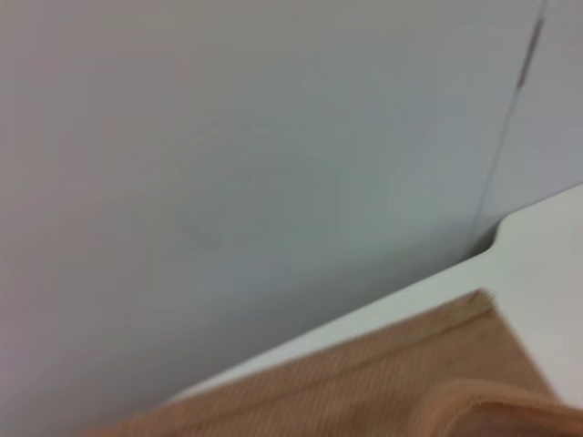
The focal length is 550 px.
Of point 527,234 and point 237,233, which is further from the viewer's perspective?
point 527,234

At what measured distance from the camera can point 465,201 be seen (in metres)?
0.412

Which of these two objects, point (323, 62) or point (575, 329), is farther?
point (575, 329)

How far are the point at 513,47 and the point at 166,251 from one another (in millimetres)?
246

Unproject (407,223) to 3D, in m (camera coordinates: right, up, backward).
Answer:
(0.086, -0.002, -0.389)

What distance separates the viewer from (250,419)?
0.958 ft

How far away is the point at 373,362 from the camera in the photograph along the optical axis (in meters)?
0.326

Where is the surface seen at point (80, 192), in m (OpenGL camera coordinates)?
(-0.096, 0.013, -0.262)

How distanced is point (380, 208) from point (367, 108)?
79 millimetres

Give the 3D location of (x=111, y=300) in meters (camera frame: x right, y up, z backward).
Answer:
(-0.095, -0.044, -0.304)

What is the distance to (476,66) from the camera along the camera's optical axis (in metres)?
0.339

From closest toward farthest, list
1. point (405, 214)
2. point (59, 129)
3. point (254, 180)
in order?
point (59, 129), point (254, 180), point (405, 214)

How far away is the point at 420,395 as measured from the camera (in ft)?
1.015

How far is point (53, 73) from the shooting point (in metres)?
0.226

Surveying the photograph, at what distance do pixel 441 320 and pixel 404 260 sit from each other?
0.069 metres

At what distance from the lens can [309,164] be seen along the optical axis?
312 mm

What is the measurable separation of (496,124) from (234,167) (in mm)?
197

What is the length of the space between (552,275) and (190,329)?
25.4 centimetres

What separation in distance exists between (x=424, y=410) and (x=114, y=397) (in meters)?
0.187

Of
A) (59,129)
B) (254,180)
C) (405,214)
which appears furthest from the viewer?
(405,214)

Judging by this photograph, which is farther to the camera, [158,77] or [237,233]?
[237,233]

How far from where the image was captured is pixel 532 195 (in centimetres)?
46.4

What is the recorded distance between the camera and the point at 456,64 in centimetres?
32.8
